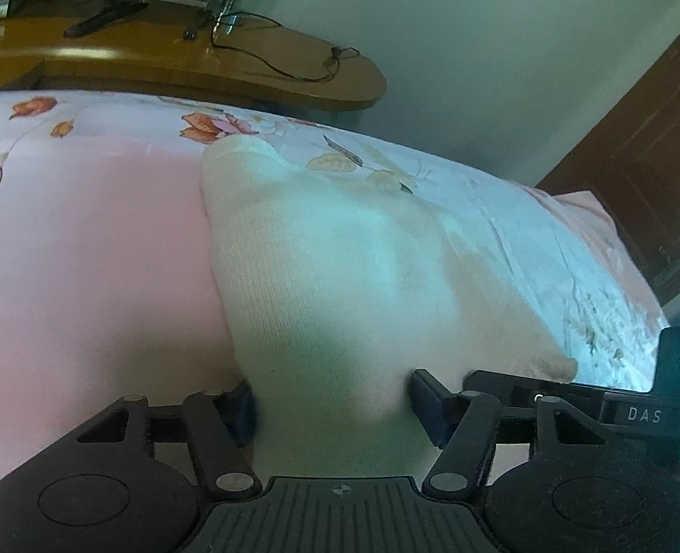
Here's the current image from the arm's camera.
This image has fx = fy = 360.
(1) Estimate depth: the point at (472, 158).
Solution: Seen from the camera, the point at (472, 158) lies at a depth of 1361 millimetres.
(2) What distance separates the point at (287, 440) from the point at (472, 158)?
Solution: Going straight from the point at (287, 440) to the point at (472, 158) covers 1470 millimetres.
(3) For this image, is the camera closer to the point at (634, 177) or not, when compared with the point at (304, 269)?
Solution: no
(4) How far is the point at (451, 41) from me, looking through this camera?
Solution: The camera sees the point at (451, 41) at a depth of 890 millimetres.
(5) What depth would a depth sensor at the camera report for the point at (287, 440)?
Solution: The z-distance from the camera to the point at (287, 440) is 110 millimetres.
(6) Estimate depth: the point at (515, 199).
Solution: In this image, the depth of the point at (515, 199) is roughly 454 millimetres.
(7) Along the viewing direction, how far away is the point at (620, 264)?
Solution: The point at (620, 264) appears at a camera distance of 593 millimetres.
